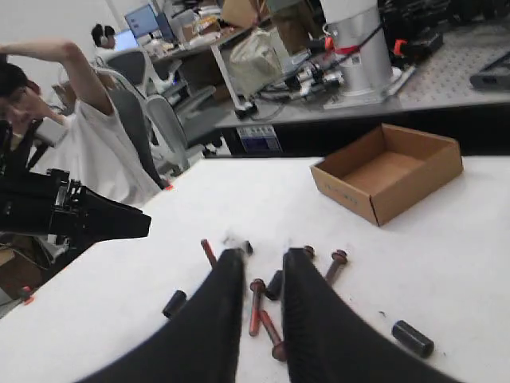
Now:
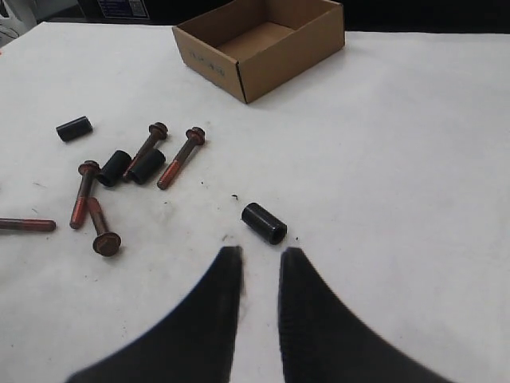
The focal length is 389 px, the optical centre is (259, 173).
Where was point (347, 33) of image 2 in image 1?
[463, 160]
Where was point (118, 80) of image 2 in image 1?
[267, 208]
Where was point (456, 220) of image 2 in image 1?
out of view
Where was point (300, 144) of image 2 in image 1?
[434, 265]
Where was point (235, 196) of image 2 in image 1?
[382, 313]
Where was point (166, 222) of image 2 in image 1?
hidden
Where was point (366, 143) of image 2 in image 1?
[498, 264]
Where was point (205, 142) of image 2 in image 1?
[347, 262]
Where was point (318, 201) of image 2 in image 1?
[460, 320]
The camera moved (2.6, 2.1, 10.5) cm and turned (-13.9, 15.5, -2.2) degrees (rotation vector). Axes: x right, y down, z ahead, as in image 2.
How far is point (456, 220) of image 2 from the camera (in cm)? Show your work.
In image 1: out of view, so can't triangulate
Depth by eye ≈ 27.1 cm
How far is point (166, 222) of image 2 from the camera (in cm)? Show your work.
In image 1: hidden, so can't triangulate
Depth by eye ≈ 32.3 cm
